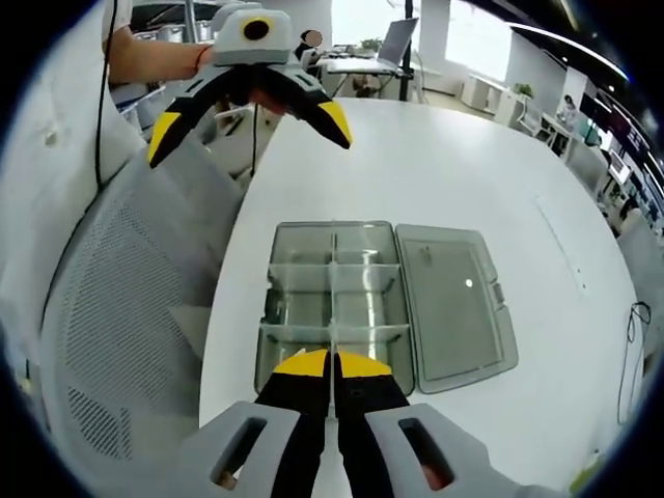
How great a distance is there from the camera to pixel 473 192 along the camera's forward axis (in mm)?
311

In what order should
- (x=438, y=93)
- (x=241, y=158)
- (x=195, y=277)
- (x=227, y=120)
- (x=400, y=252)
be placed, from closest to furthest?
(x=400, y=252)
(x=195, y=277)
(x=241, y=158)
(x=227, y=120)
(x=438, y=93)

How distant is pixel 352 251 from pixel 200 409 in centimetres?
23.5

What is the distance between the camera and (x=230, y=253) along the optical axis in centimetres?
25.2

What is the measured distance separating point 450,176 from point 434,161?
51mm

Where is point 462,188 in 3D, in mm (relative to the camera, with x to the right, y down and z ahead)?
(220, -112, 316)

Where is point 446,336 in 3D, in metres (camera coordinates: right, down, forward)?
(0.100, 0.073, 0.165)

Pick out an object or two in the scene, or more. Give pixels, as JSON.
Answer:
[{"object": "thin clear divider", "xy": [333, 340]}]

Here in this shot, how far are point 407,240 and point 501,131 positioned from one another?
2.536 ft

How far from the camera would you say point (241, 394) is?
16.1cm

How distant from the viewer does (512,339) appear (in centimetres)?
14.8

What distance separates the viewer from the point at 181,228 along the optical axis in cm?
22.0

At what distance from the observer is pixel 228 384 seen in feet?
0.54

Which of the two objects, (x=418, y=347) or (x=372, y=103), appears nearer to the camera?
(x=418, y=347)

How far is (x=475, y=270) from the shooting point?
20.1 cm

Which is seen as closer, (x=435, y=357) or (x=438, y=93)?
(x=435, y=357)

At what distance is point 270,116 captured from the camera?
2.20 metres

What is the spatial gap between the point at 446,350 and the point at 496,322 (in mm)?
68
